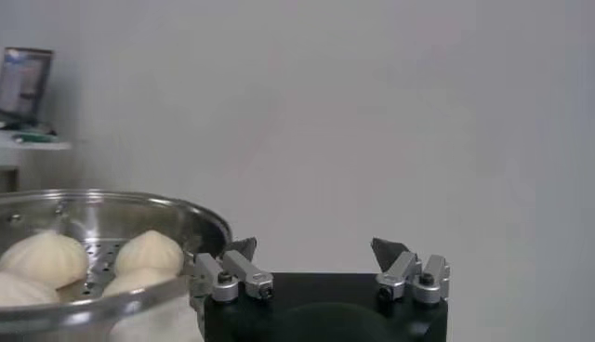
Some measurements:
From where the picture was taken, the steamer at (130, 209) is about 45 cm away.
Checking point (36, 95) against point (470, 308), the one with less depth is point (470, 308).
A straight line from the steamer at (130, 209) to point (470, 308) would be 50 cm long.
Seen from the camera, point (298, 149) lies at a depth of 57 cm.
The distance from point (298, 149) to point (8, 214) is 41 cm.
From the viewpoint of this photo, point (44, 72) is 96 cm away.
